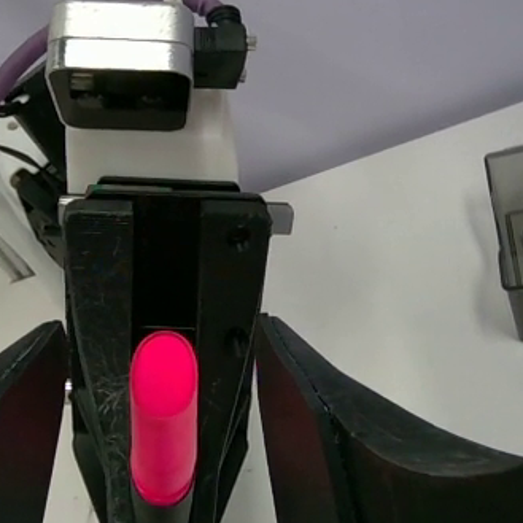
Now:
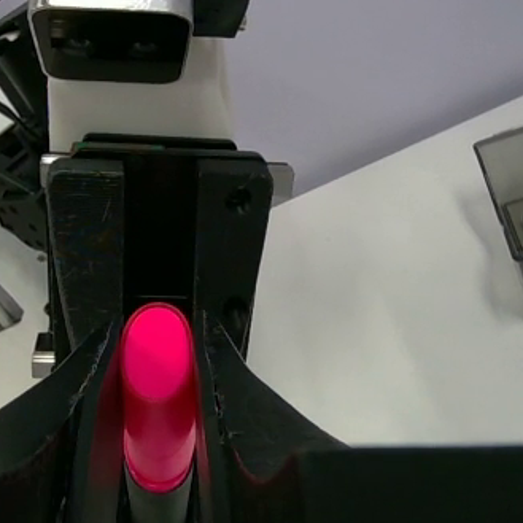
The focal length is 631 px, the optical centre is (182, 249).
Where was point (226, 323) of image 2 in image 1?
moved
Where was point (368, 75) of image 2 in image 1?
[392, 62]
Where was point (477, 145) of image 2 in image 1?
[488, 157]
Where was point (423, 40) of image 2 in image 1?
[452, 31]
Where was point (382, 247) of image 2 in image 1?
[387, 241]
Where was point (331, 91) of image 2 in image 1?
[354, 75]
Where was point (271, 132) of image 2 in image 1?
[291, 111]
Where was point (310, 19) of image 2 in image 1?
[340, 4]
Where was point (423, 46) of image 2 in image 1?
[451, 37]
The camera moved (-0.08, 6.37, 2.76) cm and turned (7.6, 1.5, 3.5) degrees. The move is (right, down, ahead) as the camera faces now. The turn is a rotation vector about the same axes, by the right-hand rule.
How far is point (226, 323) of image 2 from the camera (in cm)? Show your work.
Match in image 1: it moved, so can't triangulate
Depth by eye ≈ 19.1 cm
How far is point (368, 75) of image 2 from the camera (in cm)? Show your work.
Match in image 1: (392, 62)
Lens distortion: small
Corrected for the turn = (392, 62) rotated by (-7.6, -1.5, -3.5) degrees = (359, 140)
Shift in y = 140 - 75 = 65 px
Pixels from centre = 140 - 249 = -109 px
Depth = (focal length · move down - pixels from centre · move ahead) / shift = (631 · 6.37 - (-109) · 2.76) / 65 = (4019.47 - (-300.84)) / 65 = 4320.31 / 65 = 66.5 cm
